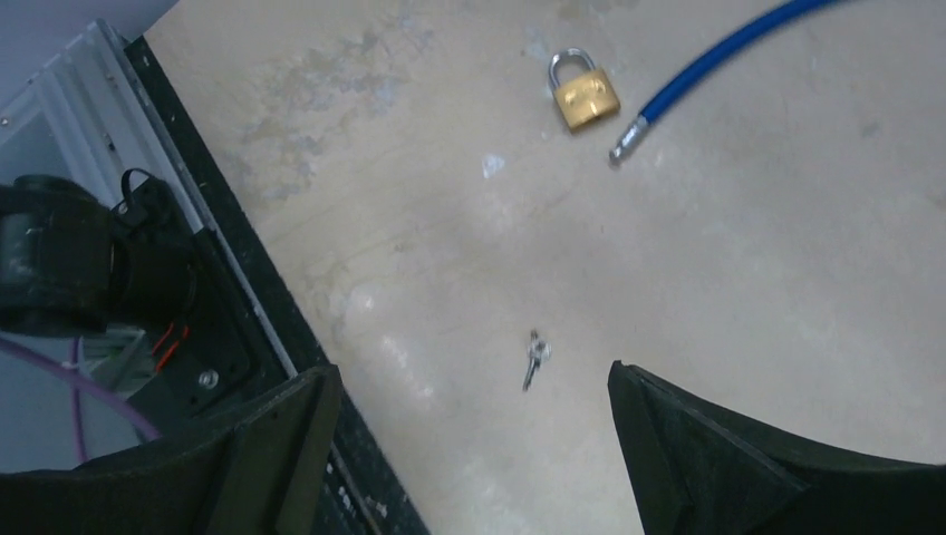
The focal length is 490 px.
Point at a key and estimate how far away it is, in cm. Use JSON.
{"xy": [540, 351], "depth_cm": 31.6}
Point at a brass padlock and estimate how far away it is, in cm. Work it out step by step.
Pixel: (586, 97)
Opposite edges: (554, 98), (605, 74)
Size in pixels = √((605 - 554)² + (98 - 74)²) = 56 px
Actual size ≈ 3.7 cm
Distance = focal length × actual size / size in pixels = 490 × 3.7 / 56 = 32.4 cm
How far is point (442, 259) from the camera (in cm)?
34.3
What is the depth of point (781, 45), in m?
0.309
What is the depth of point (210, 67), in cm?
42.9
